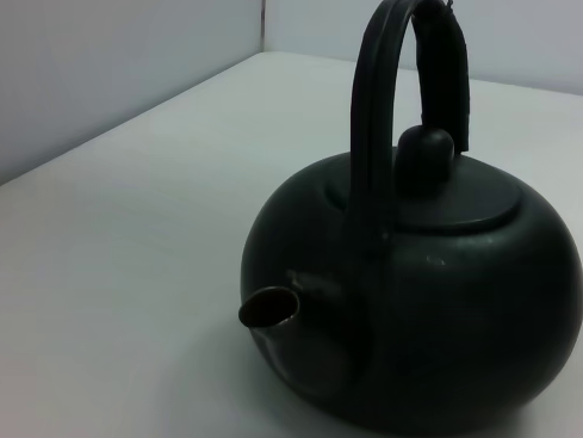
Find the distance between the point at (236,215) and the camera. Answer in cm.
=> 44.6 cm
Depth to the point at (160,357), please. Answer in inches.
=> 12.6 in
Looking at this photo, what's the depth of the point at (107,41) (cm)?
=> 54.3 cm
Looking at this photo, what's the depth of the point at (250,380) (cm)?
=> 30.9 cm
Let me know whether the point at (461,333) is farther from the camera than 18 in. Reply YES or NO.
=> NO
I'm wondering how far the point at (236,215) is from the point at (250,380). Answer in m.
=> 0.155 m
